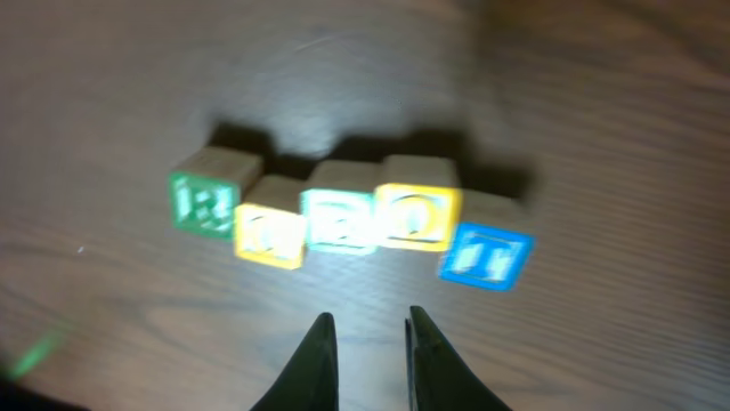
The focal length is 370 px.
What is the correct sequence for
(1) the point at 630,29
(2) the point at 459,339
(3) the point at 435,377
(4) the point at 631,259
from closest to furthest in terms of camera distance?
(3) the point at 435,377 → (1) the point at 630,29 → (4) the point at 631,259 → (2) the point at 459,339

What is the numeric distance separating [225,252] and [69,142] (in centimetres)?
9.8

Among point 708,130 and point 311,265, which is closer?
point 708,130

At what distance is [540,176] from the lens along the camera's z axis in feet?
0.537

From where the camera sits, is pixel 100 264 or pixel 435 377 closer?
pixel 435 377

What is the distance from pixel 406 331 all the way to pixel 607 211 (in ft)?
0.413

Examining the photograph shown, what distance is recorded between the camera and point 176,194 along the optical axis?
15.9cm

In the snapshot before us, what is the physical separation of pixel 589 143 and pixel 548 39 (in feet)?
0.154

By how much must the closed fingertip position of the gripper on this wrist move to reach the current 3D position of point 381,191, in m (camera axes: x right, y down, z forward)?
(0.008, -0.040, 0.050)

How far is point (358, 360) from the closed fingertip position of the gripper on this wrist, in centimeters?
16.2

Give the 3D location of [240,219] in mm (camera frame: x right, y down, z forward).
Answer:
(-53, 7, 160)

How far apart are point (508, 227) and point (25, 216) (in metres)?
0.273

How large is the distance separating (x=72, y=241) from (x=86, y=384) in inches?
6.33

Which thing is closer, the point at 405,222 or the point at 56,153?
the point at 405,222

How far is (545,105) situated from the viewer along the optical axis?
149mm

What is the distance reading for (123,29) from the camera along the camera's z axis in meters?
0.158

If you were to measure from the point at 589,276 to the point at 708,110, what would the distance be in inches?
3.43

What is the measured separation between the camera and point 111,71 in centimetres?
16.8

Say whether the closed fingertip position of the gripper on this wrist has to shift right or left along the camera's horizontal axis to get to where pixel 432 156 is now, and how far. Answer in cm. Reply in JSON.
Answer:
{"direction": "right", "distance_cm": 3.2}

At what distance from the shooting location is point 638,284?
0.601 ft

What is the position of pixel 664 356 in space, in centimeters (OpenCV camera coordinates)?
(16.8, 8.5, 20.3)

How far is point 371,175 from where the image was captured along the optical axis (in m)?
0.162

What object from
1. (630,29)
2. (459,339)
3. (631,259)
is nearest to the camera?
(630,29)

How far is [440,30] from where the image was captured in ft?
0.463

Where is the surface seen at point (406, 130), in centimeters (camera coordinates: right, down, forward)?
(2.0, -3.2, 16.2)

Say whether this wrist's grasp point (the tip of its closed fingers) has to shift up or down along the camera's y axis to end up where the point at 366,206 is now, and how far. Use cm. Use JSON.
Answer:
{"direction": "up", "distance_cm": 3.4}

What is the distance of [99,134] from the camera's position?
0.610ft
